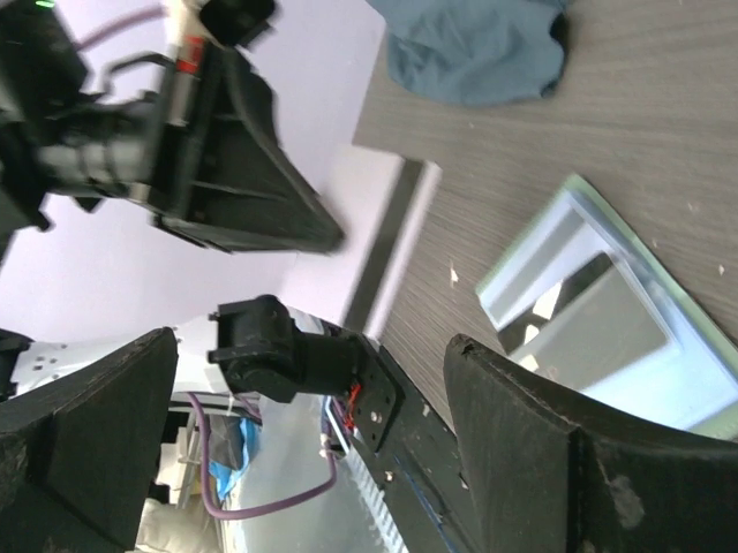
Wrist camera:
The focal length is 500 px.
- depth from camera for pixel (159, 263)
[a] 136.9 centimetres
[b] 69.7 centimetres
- b
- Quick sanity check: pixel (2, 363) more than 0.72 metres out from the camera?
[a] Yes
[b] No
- b
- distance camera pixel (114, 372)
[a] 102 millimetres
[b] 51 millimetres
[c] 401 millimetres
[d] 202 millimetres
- a
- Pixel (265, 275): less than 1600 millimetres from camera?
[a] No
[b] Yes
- b
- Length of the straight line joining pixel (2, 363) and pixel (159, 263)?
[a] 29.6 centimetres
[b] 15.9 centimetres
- a
